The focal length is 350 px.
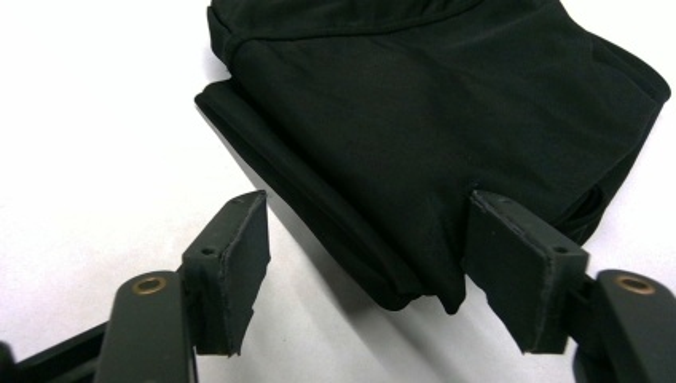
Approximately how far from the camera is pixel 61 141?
0.450 feet

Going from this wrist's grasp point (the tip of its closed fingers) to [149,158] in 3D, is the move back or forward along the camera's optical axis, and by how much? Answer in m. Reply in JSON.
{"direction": "forward", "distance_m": 0.023}

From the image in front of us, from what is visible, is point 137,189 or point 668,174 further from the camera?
point 668,174

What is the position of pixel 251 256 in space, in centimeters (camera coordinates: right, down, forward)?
(-1.9, 1.4, 7.8)

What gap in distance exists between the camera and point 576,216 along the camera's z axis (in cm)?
10.6

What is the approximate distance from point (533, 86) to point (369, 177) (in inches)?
3.38

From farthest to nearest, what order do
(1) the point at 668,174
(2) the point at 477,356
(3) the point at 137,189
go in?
1. (1) the point at 668,174
2. (3) the point at 137,189
3. (2) the point at 477,356

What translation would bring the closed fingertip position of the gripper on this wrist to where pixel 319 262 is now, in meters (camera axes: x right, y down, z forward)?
(-0.015, 0.016, 0.007)

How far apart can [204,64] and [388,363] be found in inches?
5.93

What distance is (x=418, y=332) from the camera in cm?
11.0

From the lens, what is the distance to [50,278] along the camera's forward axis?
11.0 cm

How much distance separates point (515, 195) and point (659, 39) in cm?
20.3

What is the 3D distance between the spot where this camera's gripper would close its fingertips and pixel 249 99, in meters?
0.059

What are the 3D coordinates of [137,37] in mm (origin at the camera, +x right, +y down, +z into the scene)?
(-100, -78, 172)

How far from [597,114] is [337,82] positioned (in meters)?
0.088

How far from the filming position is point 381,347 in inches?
4.20

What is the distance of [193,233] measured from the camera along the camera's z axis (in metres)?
0.121

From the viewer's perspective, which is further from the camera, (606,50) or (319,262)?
(606,50)

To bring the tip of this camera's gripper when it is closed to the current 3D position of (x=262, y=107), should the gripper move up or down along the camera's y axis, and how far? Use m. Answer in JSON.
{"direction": "up", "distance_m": 0.037}

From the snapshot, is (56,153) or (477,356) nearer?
(477,356)

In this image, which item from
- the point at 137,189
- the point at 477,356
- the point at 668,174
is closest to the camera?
the point at 477,356

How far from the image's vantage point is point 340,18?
0.153 m

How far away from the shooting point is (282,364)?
10.2 centimetres

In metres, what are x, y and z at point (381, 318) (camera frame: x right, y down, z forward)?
(0.015, 0.041, 0.111)

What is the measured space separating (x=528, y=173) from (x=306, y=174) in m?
0.063

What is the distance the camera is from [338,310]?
0.366 ft

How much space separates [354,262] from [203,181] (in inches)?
3.00
